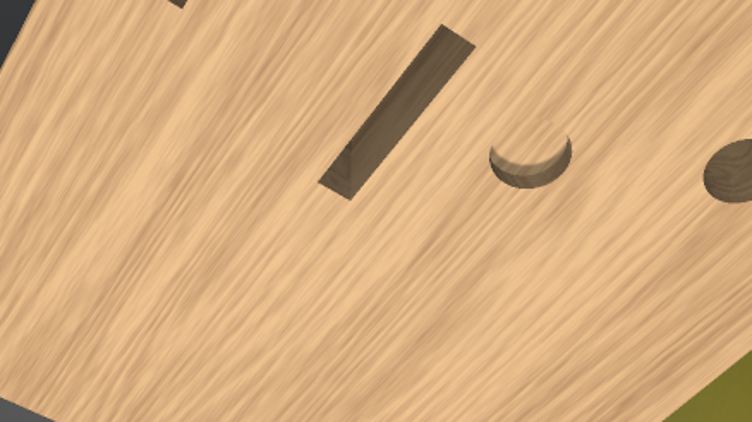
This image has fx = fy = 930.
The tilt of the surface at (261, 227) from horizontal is 0 degrees.
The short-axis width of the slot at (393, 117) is 0.9 cm.
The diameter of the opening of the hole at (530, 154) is 1.7 cm.
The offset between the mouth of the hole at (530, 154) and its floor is 0.5 cm.
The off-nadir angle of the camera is 35 degrees.
